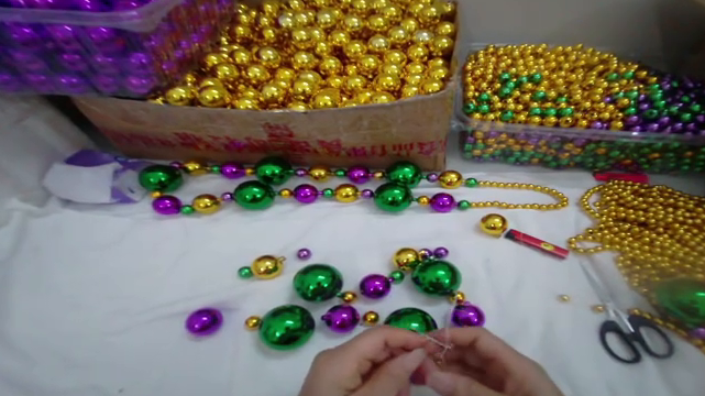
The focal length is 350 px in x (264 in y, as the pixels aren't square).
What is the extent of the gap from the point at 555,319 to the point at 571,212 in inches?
8.20

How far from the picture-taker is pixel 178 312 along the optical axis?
43.5 cm

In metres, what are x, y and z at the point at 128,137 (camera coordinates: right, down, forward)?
(-0.343, -0.125, 0.579)

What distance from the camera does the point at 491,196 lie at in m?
0.52

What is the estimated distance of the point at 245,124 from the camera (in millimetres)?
467

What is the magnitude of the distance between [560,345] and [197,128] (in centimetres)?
56.8

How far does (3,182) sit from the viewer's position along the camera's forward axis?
0.53 meters

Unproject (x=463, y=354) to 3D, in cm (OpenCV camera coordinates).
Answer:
(8.6, 16.0, 26.7)

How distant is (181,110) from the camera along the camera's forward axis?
0.47 metres

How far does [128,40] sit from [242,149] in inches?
8.92

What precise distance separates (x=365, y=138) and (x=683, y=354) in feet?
1.57

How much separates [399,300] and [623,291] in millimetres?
263

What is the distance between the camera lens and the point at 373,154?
52.6cm

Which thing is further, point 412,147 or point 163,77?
point 412,147

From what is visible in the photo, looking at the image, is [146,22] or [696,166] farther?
[696,166]

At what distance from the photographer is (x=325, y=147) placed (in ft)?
1.69

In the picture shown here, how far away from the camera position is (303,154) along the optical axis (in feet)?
1.80

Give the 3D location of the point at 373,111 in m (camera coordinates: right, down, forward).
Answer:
(0.028, -0.142, 0.435)

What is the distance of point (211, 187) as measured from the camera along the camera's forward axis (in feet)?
1.98

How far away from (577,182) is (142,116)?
652mm

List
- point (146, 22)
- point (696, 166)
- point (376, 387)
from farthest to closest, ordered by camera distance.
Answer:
point (696, 166) > point (146, 22) > point (376, 387)

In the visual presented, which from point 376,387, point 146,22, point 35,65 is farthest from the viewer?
point 35,65

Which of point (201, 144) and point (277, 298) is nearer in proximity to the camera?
point (277, 298)
